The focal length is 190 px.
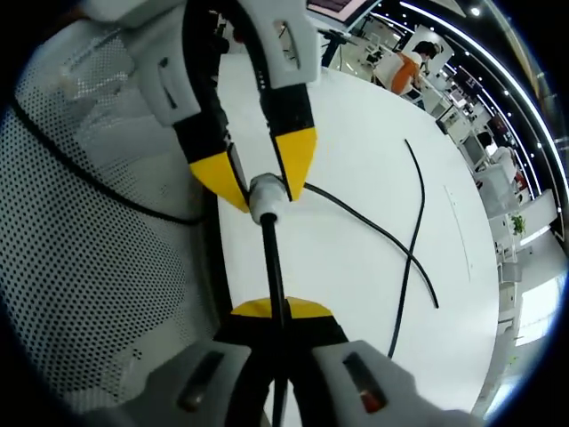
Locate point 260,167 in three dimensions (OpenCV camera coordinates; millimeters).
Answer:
(-30, -60, 228)

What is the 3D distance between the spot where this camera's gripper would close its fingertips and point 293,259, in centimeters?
7.3

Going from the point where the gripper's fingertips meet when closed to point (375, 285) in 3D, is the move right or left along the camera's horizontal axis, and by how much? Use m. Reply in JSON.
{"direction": "right", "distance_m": 0.114}

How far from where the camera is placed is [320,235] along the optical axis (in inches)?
8.51

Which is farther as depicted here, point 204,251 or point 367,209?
point 367,209

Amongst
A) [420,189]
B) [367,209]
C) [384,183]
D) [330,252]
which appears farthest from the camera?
[420,189]

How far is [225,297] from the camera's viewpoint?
17.0 centimetres

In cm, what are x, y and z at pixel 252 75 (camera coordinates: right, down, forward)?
(-6.8, -30.0, 31.5)

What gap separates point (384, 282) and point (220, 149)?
24.6 centimetres

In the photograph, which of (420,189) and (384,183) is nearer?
(384,183)

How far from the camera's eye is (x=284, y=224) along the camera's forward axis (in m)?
0.208

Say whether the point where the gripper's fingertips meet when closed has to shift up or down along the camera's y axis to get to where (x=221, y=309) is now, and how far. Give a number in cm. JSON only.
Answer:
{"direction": "down", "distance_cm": 3.2}

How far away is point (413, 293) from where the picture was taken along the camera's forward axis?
0.743 feet

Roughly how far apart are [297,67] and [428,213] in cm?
38.2

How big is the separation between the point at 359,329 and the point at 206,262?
0.634 ft

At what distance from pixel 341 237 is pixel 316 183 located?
0.077 m

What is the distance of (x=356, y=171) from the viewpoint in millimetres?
277

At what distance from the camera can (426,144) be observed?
1.469 feet

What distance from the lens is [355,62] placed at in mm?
2955

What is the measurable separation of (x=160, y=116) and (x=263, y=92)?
0.165 feet

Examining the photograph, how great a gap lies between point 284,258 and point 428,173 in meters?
0.434

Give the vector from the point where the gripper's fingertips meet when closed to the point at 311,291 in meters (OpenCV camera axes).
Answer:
(0.024, 0.019, 0.063)

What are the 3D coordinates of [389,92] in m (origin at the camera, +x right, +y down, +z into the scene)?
(0.414, -0.486, 0.539)

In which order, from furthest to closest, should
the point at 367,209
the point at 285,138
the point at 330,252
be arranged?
the point at 367,209, the point at 330,252, the point at 285,138

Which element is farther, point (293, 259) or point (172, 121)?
point (293, 259)

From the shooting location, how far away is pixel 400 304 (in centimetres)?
21.2

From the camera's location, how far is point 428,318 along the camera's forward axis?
218mm
